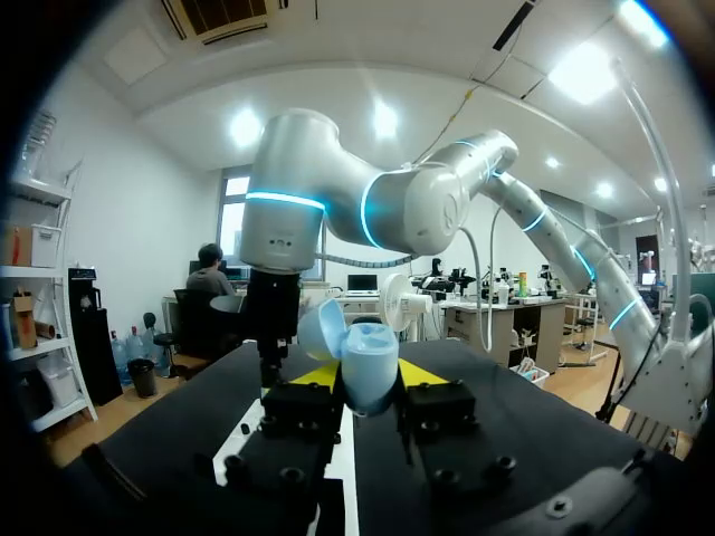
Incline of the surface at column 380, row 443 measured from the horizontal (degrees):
0°
